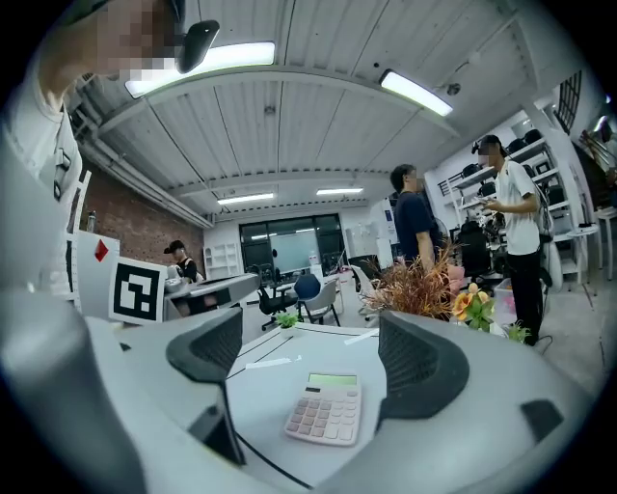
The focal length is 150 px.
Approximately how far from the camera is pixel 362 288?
1.879 meters

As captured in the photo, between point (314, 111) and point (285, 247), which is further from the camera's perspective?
point (285, 247)

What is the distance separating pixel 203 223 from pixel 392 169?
5106 mm

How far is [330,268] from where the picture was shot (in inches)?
170.30

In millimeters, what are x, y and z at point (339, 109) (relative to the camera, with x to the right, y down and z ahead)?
(402, -1722, 1486)

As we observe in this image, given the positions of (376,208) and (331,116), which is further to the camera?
(376,208)

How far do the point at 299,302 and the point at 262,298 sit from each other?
866 millimetres

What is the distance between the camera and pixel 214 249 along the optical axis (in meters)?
3.729

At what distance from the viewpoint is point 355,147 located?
225.6 cm

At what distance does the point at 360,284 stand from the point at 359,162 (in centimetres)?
240.1

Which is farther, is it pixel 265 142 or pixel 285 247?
pixel 285 247

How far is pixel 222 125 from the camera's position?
140.8 centimetres

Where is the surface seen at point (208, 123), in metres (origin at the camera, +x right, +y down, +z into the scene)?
(-1.260, -1.481, 1.307)

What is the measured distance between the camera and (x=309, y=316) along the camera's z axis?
1.467 m

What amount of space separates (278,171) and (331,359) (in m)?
2.974

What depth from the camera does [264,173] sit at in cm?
263.9

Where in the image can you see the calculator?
(327, 411)

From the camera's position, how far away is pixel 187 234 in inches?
120.35
